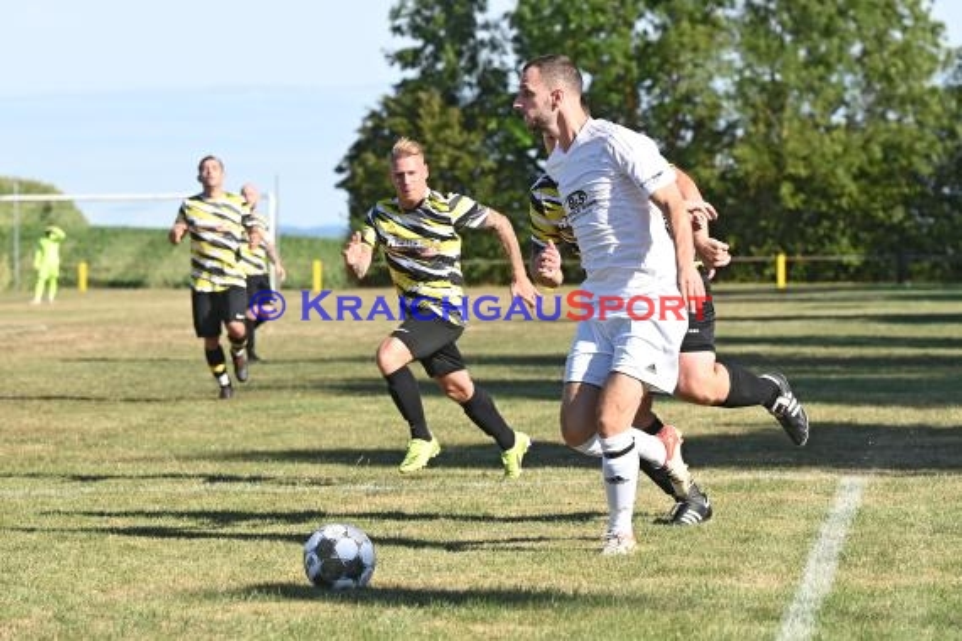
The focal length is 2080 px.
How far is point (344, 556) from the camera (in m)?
7.656
